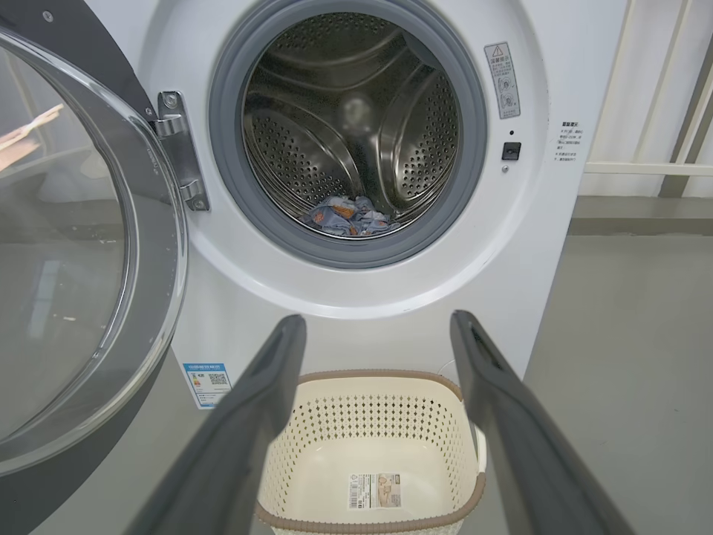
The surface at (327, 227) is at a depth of 58.4 cm.
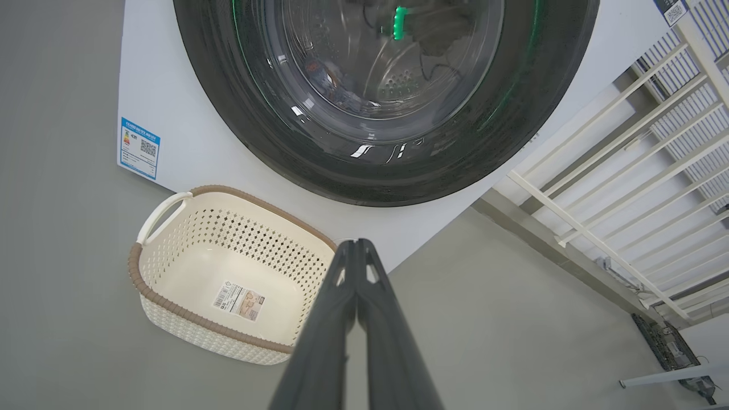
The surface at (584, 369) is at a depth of 91.7 cm.
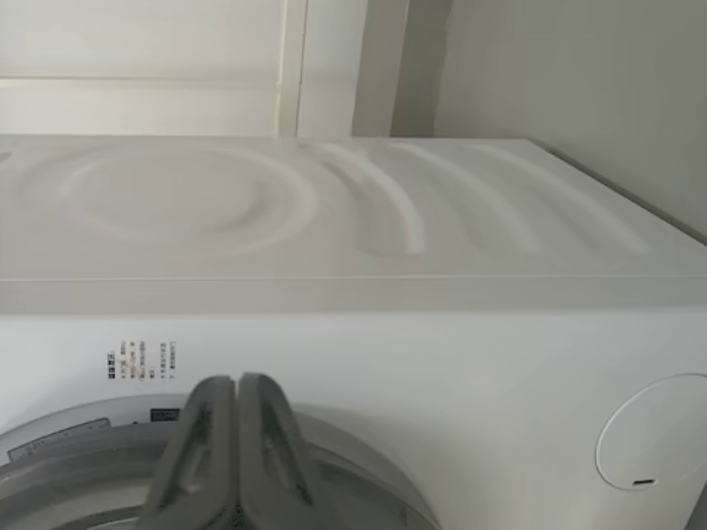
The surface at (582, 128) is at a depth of 81.7 cm.
